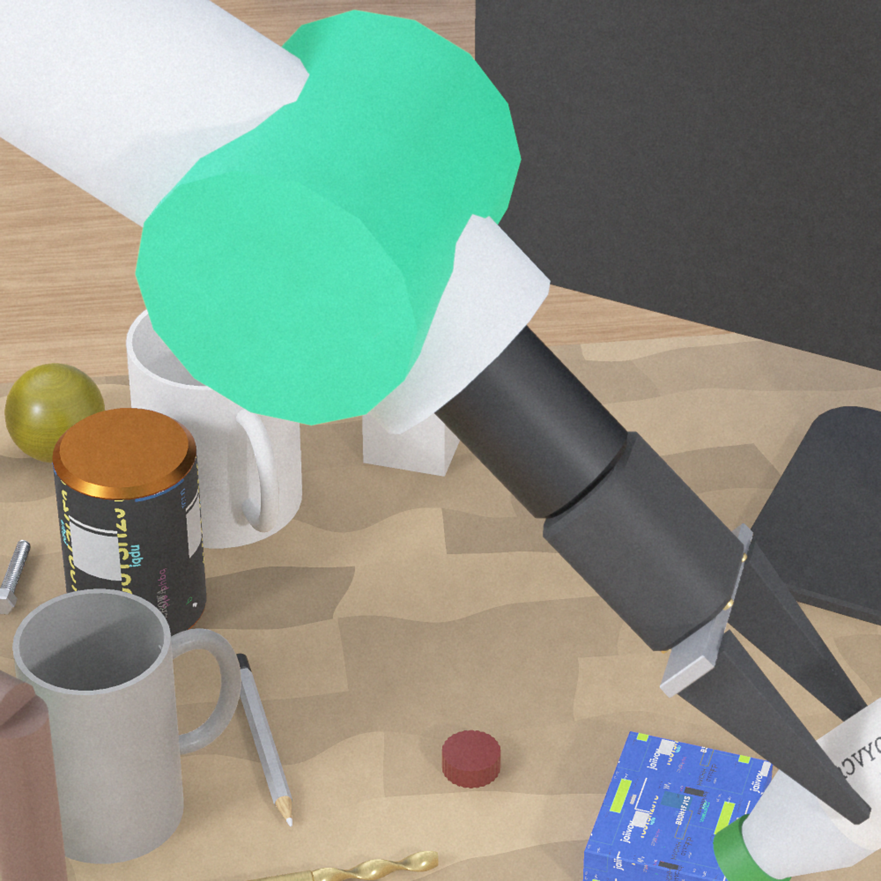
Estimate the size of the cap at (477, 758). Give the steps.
Real size ≈ 3.0 cm
Opposite edges: (441, 758), (500, 758)
Size in the image = 500 - 441 = 59 px
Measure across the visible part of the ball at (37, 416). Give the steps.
Real size ≈ 5.5 cm
Opposite edges: (13, 441), (83, 372)
Size in the image = sqrt((83 - 13)^2 + (441 - 372)^2) = 98 px
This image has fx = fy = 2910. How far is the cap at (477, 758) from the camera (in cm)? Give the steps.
Distance from the camera = focal length * real size / size in the image = 2910 * 3.0 / 59 = 148.0 cm
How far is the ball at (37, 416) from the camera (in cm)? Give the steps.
Distance from the camera = focal length * real size / size in the image = 2910 * 5.5 / 98 = 163.3 cm
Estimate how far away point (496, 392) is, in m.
1.011
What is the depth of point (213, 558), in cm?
159.5
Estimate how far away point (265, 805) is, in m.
1.447
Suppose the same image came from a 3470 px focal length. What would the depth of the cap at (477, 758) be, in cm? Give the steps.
Distance from the camera = focal length * real size / size in the image = 3470 * 3.0 / 59 = 176.4 cm
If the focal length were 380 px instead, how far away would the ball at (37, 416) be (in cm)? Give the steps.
Distance from the camera = focal length * real size / size in the image = 380 * 5.5 / 98 = 21.3 cm
